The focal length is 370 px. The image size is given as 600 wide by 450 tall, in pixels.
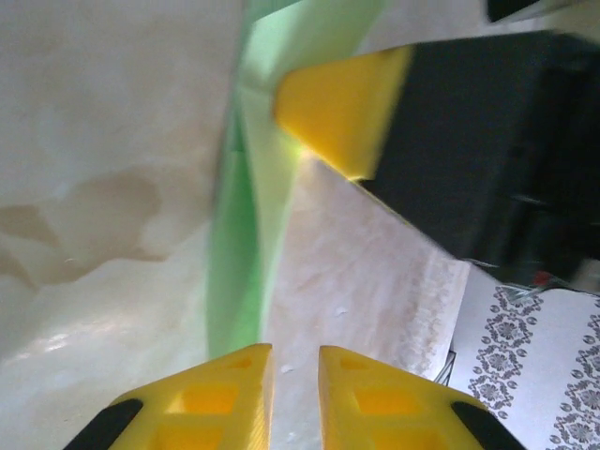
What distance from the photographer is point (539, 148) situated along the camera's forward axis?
96 mm

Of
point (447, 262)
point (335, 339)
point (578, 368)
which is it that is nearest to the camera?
point (335, 339)

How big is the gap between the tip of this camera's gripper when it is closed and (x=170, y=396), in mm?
37

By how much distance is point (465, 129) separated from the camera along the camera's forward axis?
88 millimetres

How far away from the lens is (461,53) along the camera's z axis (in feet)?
0.278

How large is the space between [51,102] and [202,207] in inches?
2.03

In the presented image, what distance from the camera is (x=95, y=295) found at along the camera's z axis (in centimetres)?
9.8

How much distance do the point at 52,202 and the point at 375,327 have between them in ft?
0.809

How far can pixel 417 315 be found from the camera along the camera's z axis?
383 mm

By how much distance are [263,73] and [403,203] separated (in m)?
0.069

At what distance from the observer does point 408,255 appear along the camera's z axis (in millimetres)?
306

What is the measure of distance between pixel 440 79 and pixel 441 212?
32 millimetres

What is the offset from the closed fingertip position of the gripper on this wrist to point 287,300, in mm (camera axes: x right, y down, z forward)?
(-4, 0, 81)

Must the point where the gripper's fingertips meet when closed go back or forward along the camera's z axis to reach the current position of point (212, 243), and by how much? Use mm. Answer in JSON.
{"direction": "forward", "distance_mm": 34}

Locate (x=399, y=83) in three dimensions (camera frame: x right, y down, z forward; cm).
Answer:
(2.5, -3.4, 8.7)

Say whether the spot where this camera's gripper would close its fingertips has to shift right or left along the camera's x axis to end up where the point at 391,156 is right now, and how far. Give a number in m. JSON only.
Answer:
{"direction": "right", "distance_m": 0.023}

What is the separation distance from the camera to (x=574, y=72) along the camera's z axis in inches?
3.65

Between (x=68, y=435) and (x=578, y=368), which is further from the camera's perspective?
(x=578, y=368)

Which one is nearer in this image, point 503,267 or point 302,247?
point 503,267

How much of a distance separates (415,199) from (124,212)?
77mm

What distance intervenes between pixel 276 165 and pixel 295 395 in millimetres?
133

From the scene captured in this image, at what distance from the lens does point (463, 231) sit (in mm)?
94

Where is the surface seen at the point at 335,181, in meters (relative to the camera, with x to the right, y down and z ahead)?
(0.020, -0.023, 0.183)

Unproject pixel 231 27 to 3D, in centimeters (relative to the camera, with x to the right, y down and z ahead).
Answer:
(-1.9, -6.1, 11.2)

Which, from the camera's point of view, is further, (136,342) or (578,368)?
(578,368)

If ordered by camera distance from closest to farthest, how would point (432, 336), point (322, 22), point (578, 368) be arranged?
point (322, 22) → point (432, 336) → point (578, 368)

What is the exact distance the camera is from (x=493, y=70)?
0.085 metres
